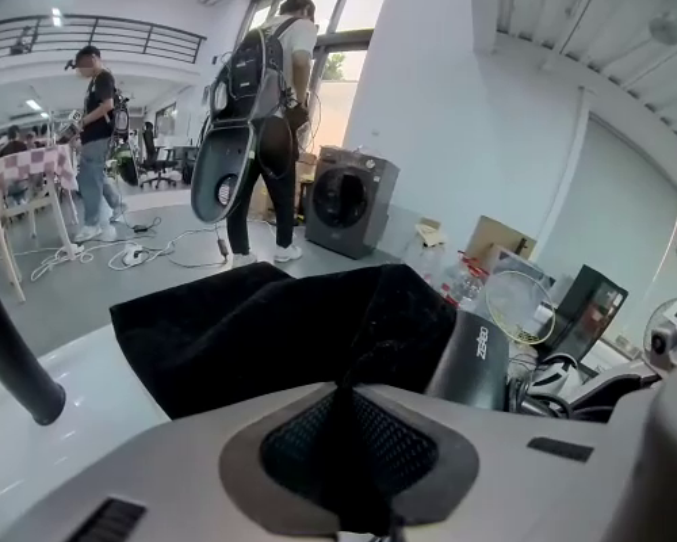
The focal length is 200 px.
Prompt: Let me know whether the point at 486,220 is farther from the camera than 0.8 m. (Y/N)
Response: Y

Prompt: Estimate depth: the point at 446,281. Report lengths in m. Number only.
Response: 1.64

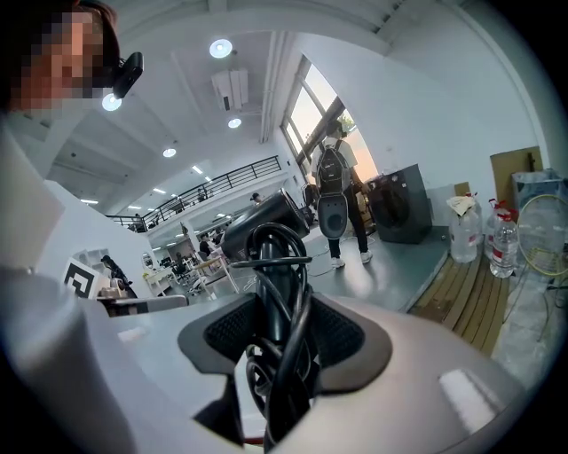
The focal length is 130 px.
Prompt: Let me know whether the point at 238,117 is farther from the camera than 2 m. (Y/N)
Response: Y

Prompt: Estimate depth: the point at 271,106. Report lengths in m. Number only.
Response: 3.85

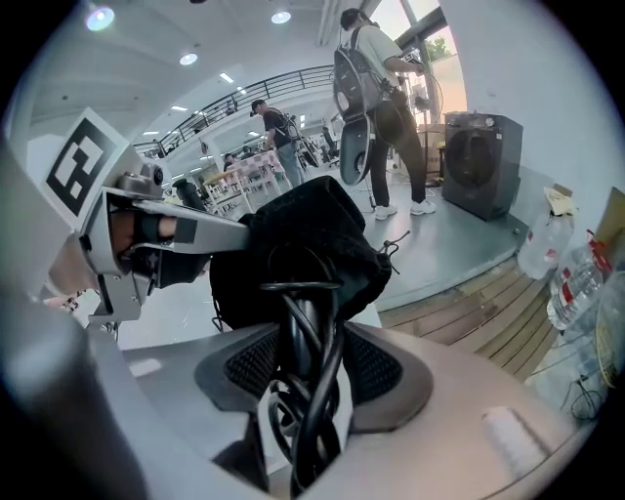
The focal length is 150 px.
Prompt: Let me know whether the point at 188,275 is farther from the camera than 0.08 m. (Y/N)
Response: Y

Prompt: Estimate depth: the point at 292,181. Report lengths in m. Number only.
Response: 2.10

